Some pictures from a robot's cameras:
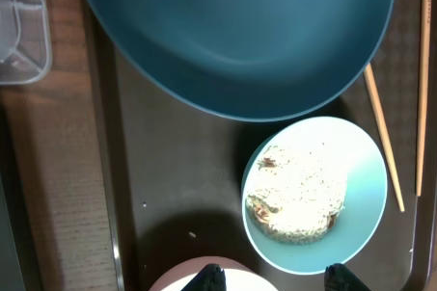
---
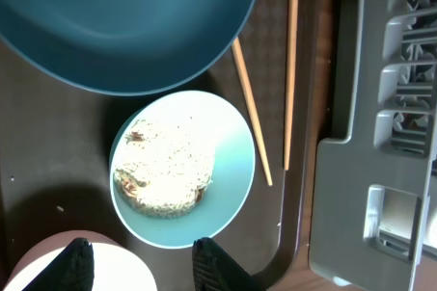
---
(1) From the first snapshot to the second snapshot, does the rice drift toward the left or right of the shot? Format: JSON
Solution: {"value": "left"}
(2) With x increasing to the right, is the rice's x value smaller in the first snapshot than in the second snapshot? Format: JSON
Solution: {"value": "no"}
